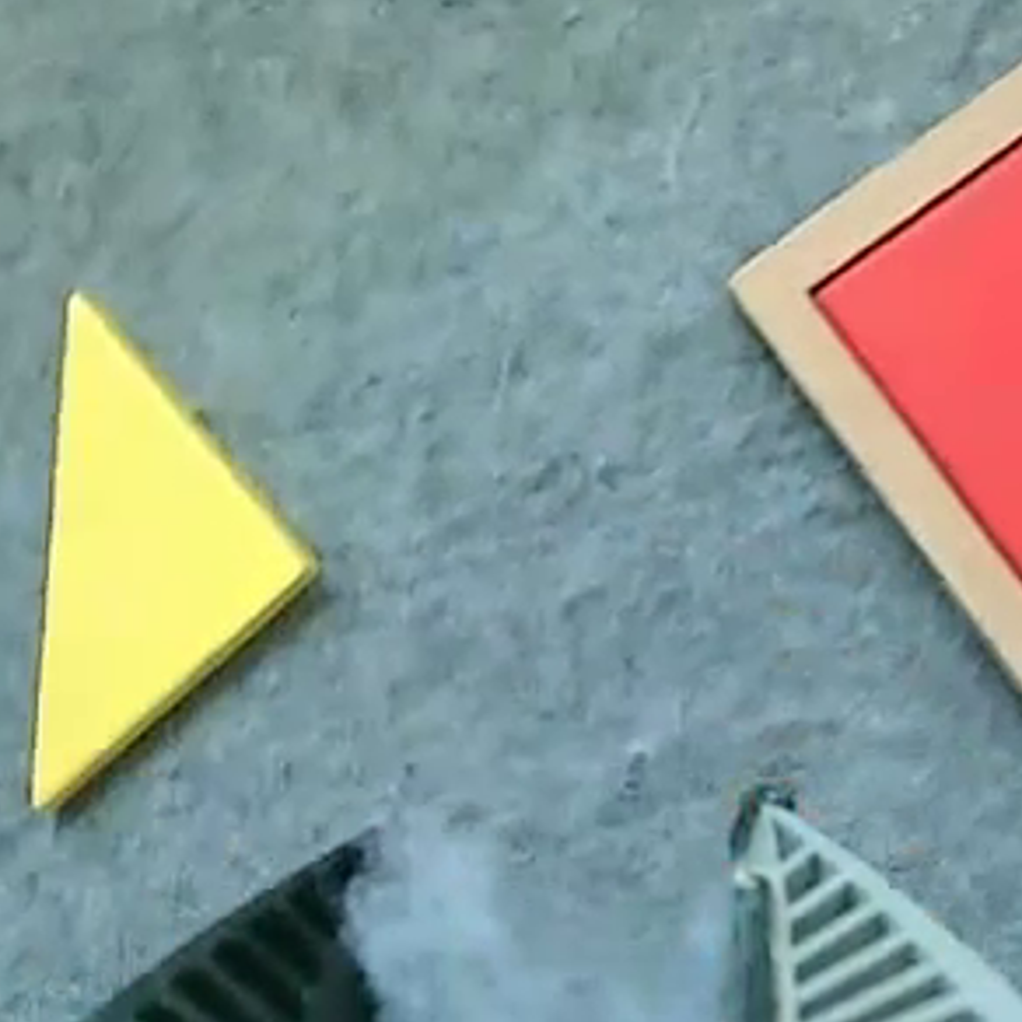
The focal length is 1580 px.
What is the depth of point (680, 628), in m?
0.264
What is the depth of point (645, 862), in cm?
26.4
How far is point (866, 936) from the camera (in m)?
0.115
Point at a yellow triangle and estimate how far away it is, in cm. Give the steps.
Position in the image: (152, 547)
Endpoints: (52, 552), (317, 571)
Span in pixels = √((317 - 52)² + (571 - 552)²) = 266 px
Actual span ≈ 4.9 cm
Depth = focal length · actual span / span in pixels = 1580 · 4.9 / 266 = 29.1 cm
